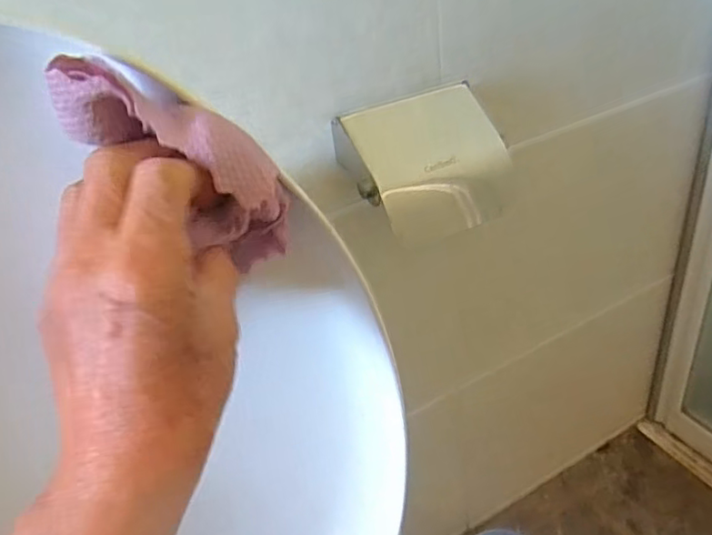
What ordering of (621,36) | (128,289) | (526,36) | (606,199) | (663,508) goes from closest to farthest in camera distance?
(128,289) < (526,36) < (621,36) < (606,199) < (663,508)

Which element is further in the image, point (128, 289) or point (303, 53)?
point (303, 53)

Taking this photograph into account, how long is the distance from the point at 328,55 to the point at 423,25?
0.089 meters

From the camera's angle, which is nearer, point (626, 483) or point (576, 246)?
point (576, 246)

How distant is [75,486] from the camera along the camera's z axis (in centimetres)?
21.6

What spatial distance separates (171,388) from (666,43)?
66.9cm

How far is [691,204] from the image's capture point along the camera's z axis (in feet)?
2.579

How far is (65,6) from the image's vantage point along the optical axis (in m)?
0.386

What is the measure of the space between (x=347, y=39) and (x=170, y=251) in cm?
31.7

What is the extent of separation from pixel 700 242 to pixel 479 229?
0.382 metres

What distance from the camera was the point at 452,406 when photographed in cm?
74.8

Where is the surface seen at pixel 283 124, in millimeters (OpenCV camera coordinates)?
(-57, -114, 481)

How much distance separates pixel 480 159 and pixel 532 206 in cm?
21.4

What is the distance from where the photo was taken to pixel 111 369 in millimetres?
217

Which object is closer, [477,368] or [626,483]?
[477,368]

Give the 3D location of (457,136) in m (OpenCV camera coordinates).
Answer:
(0.086, -0.110, 0.502)

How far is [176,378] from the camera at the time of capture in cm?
22.0

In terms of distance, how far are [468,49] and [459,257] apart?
221 millimetres

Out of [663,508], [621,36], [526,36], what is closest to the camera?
[526,36]

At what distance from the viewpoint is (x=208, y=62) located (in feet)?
1.433

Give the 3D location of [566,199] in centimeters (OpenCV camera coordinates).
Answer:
(25.1, -8.1, 70.6)

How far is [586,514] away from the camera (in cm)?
91.2

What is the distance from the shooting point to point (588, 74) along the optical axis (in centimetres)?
62.5
